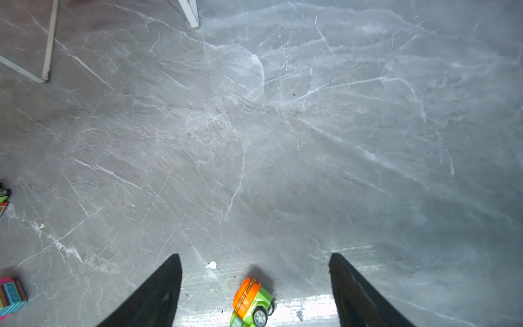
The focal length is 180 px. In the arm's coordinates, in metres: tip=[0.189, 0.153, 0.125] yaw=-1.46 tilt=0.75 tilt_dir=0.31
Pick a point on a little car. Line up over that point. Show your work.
Little car: at (253, 304)
Going straight down, the gripper lands at: (271, 234)
Offset right in the image ≈ -0.017 m
Offset up in the image ≈ -0.055 m
Image right, in the arm's axes = (cos(yaw), sin(yaw)) = (cos(-1.46), sin(-1.46)) = (0.111, -0.994)
Image up, in the arm's axes = (-sin(yaw), cos(yaw)) = (0.994, 0.111)
Move = offset right × image right + offset up × image up = -0.017 × (0.111, -0.994) + (-0.055) × (0.994, 0.111) = (-0.057, 0.011) m
Target = tip + move = (0.189, 0.153) + (-0.057, 0.011) = (0.132, 0.164) m
Distance to move = √((-0.057)² + 0.011²) = 0.058 m
Lined up already (within 0.02 m)? 0.058 ≥ 0.02, so no
